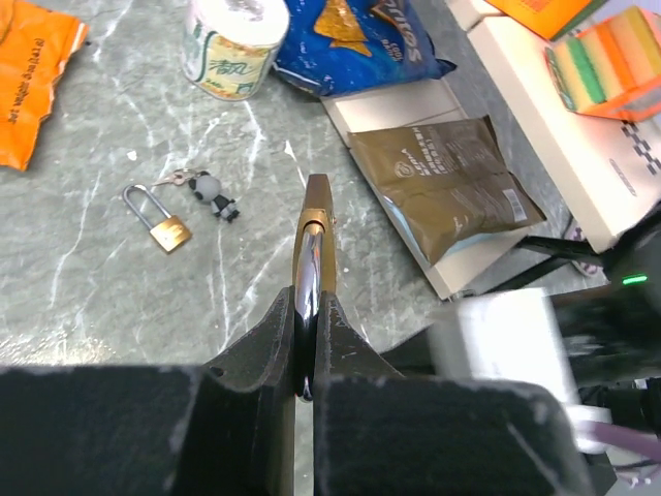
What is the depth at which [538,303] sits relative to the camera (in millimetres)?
176

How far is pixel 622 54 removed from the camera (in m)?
0.359

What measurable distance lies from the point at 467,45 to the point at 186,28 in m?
0.568

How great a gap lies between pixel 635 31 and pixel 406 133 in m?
0.256

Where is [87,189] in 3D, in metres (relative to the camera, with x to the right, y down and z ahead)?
(-0.223, -0.056, 0.370)

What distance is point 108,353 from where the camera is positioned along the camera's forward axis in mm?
337

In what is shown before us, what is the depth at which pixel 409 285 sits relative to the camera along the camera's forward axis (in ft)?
1.691

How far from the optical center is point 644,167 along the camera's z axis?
422 mm

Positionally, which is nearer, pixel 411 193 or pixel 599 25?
pixel 599 25

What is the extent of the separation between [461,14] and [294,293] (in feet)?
1.140

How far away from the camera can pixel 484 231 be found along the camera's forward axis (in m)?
0.542

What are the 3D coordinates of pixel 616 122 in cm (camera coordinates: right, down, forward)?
(30.6, -13.7, 42.6)

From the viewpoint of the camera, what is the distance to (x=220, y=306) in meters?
0.395

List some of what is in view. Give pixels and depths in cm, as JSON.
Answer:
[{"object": "small brass padlock", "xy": [165, 223], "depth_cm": 38.3}, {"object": "grey keychain charm", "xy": [211, 193], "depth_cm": 40.8}]

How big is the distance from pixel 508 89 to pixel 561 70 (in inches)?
3.04

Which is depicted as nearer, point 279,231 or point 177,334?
point 177,334

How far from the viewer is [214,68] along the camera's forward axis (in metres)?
0.427

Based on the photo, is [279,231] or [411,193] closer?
[279,231]
